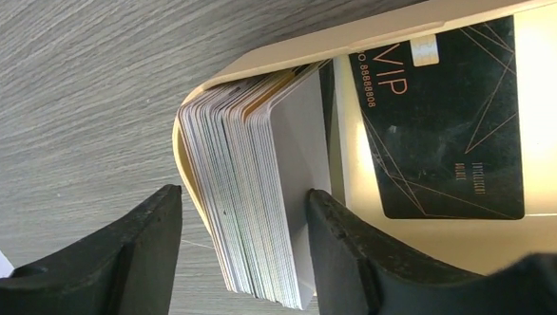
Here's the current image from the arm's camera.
the spot at pixel (380, 183) distance from lens: 18.4 cm
viewer distance to the spot at pixel (300, 42): 14.9 cm
closer to viewer the spot at pixel (136, 294) vs the spot at pixel (195, 231): the spot at pixel (136, 294)
nearer to lens (the spot at pixel (326, 25) / the spot at pixel (248, 128)): the spot at pixel (248, 128)
